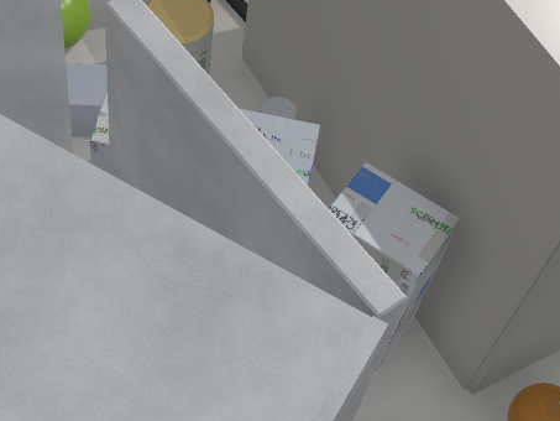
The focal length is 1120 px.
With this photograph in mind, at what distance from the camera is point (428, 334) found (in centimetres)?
101.3

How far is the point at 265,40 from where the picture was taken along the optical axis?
108.8 centimetres

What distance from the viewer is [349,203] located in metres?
0.87

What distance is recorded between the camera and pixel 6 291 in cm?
38.8

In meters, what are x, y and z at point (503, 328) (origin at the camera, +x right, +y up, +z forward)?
(0.173, -0.092, 0.887)

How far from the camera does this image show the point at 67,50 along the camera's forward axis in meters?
1.14

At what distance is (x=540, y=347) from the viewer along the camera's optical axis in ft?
3.19

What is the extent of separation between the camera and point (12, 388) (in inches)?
14.57

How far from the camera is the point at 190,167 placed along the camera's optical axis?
1.560 ft

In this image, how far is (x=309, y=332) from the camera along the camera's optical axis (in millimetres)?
393
